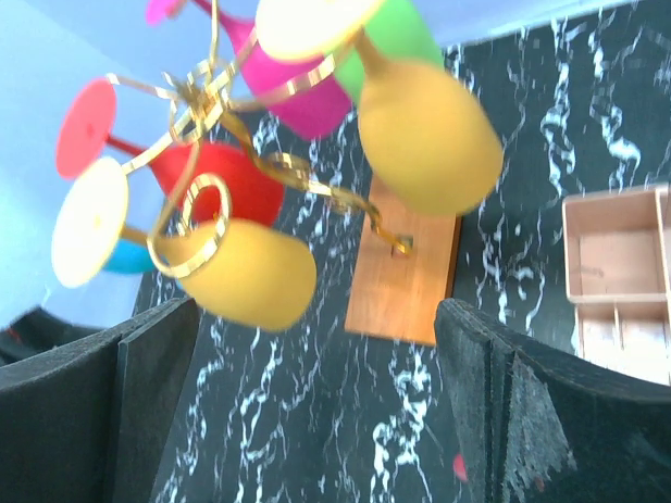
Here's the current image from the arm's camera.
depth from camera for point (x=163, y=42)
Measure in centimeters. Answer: 74.2 cm
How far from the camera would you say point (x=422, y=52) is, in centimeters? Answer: 32.2 cm
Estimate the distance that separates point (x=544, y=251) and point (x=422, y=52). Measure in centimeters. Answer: 23.3 cm
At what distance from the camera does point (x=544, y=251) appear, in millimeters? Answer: 427 mm
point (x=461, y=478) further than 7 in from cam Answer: Yes
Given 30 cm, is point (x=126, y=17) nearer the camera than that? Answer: No
